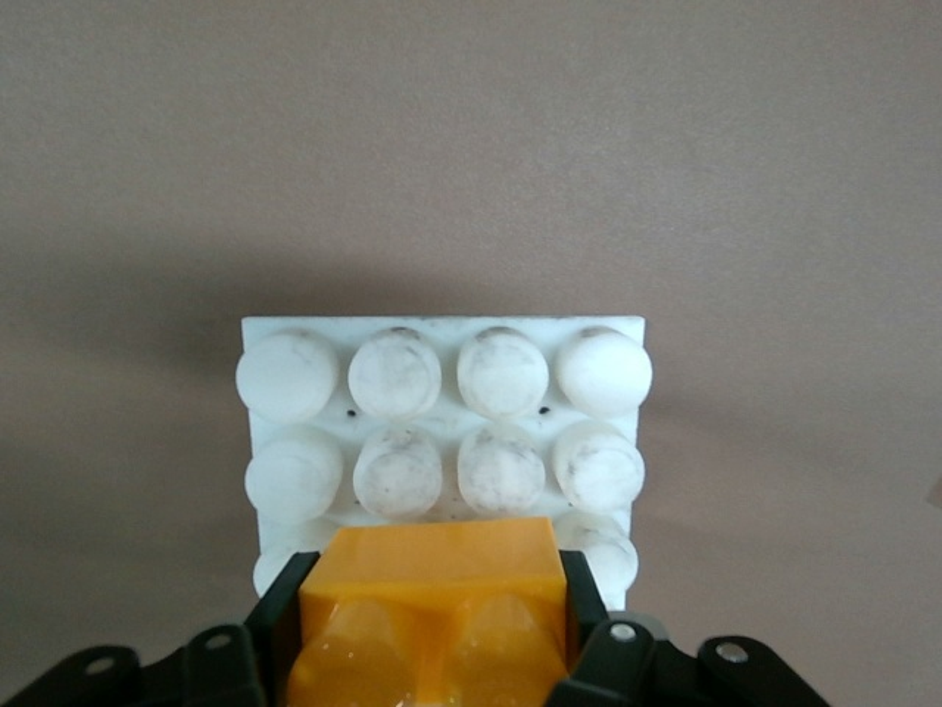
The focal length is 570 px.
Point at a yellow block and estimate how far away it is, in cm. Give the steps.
Pixel: (436, 611)
Edge pixels: (302, 612), (564, 612)
Apparent size = 564 - 302 = 262 px
True size: about 6.1 cm
Distance from the camera = focal length * true size / apparent size = 570 * 6.1 / 262 = 13.3 cm
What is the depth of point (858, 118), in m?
0.181
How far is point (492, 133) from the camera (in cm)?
17.4
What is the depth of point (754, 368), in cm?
19.6
